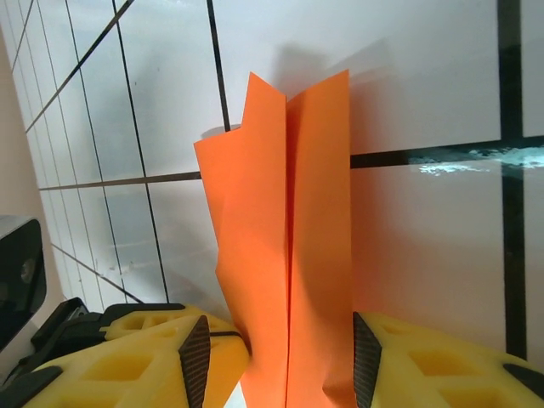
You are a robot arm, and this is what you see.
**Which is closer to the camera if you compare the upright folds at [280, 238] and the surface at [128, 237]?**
That would be the upright folds at [280, 238].

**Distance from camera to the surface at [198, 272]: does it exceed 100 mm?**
yes

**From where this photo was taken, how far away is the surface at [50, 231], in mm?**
I'd estimate 590 mm.

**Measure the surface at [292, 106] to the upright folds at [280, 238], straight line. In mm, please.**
About 45 mm, straight-line.

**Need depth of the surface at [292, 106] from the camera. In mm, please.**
It's 106 mm away.

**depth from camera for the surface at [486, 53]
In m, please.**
I'd say 0.069 m.

